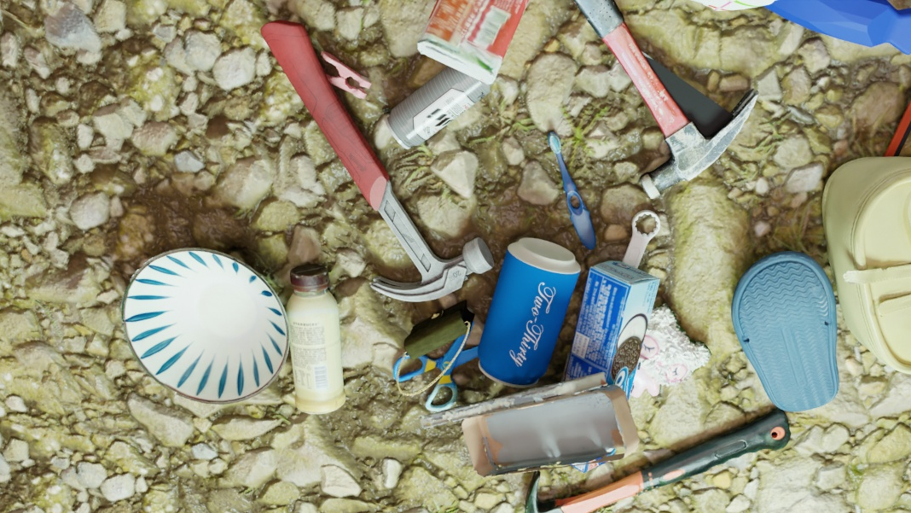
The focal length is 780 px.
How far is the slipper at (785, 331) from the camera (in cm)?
84.2
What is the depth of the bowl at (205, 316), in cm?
85.1
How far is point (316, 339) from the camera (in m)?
0.836
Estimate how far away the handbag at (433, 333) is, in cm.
79.6
